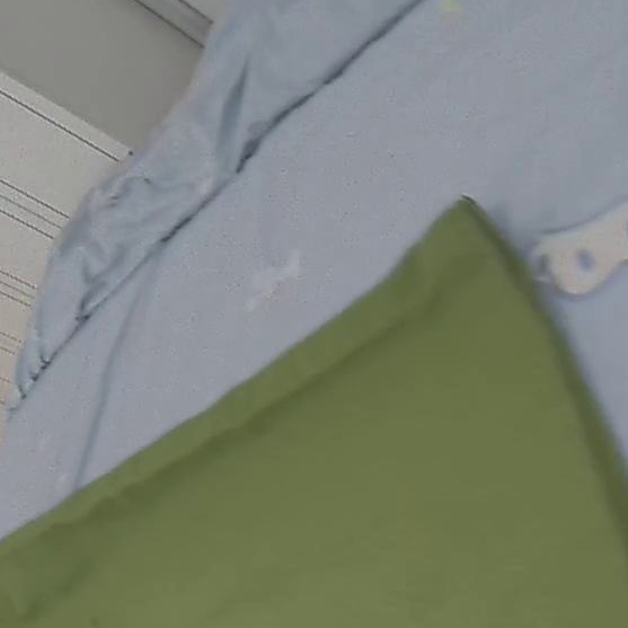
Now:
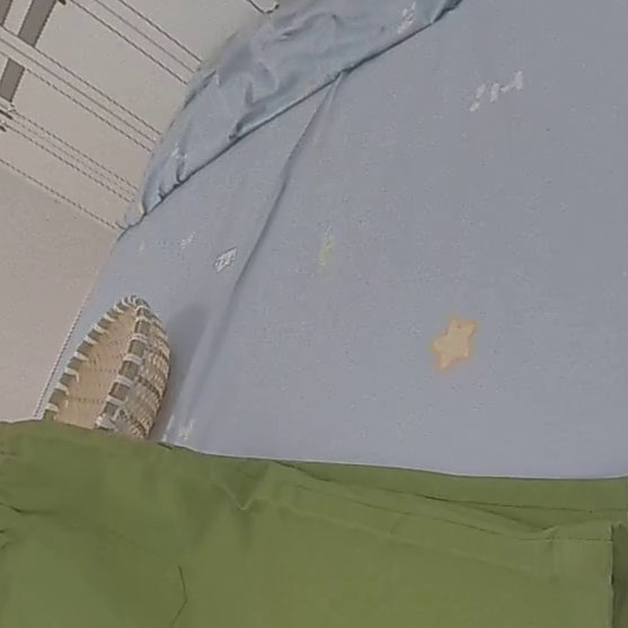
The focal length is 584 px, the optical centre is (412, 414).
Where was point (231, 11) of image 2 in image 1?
[86, 164]
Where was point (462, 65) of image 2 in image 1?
[250, 239]
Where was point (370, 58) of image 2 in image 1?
[183, 223]
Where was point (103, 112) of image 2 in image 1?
out of view
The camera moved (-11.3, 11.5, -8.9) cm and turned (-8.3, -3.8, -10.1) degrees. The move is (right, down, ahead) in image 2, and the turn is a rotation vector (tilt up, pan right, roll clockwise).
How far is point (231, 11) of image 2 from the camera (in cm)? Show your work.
Same point in image 1: (86, 164)
Lens distortion: too large to triangulate
Estimated depth ≈ 124.2 cm
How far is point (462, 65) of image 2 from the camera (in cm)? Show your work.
Same point in image 1: (250, 239)
Lens distortion: too large to triangulate
Estimated depth ≈ 50.1 cm
